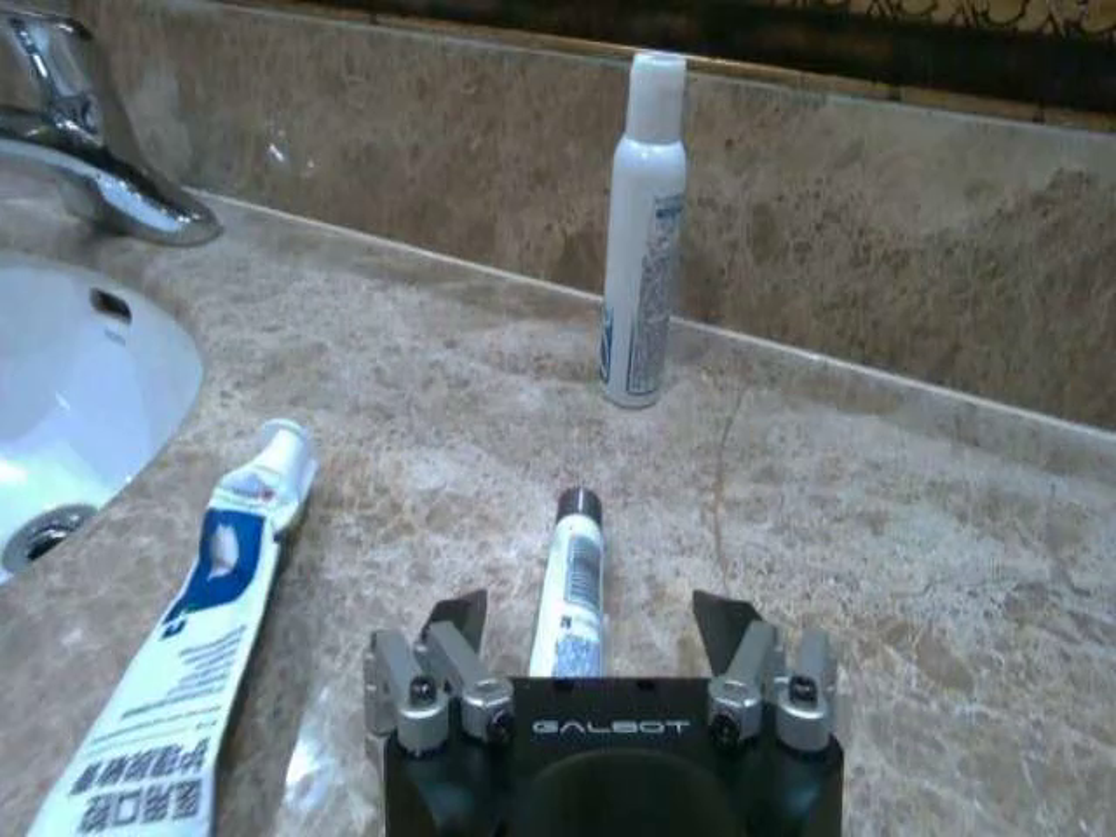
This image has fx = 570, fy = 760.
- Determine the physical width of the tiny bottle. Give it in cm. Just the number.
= 3.7
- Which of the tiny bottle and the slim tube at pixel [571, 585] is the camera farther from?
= tiny bottle
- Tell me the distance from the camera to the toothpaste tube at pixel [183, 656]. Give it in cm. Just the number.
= 18.9
